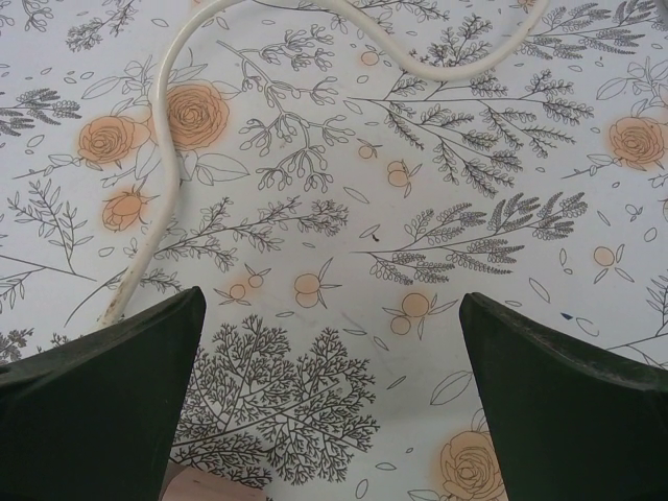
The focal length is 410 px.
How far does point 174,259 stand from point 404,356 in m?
0.11

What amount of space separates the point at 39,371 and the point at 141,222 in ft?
0.40

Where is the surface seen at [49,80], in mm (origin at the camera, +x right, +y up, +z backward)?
(-147, 86, -208)

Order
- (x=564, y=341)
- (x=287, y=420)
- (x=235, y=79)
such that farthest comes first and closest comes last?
1. (x=235, y=79)
2. (x=287, y=420)
3. (x=564, y=341)

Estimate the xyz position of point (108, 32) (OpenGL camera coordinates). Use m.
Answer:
(-0.122, 0.115, -0.217)

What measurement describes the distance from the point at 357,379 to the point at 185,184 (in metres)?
0.12

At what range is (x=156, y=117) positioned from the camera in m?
0.20

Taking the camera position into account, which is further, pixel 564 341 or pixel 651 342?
pixel 651 342

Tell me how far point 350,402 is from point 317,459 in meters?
0.03

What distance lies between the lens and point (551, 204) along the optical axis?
0.19 metres

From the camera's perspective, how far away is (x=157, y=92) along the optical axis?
20.0 cm

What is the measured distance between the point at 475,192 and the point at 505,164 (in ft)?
0.07

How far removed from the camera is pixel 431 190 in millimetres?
194

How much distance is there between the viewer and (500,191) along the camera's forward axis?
0.19 m

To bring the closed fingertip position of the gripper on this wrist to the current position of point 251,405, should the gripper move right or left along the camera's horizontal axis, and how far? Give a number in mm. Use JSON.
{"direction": "left", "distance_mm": 33}

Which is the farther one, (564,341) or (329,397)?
(329,397)

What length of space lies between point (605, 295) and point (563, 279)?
20 millimetres

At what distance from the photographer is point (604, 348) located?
174 mm

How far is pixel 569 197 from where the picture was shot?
193 millimetres

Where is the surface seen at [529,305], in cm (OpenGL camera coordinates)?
(8.5, -2.5, -17.9)

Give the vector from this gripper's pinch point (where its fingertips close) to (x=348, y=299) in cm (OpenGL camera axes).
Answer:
(0.7, -0.3, -3.0)

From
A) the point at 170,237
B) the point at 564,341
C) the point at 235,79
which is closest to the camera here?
the point at 564,341

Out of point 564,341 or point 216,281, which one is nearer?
point 564,341

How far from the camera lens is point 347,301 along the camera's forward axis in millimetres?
179

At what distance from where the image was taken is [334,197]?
0.631ft

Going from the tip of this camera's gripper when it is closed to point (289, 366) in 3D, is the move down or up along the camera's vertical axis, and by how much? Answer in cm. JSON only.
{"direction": "down", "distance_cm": 3.0}

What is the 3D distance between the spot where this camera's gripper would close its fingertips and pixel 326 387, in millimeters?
43
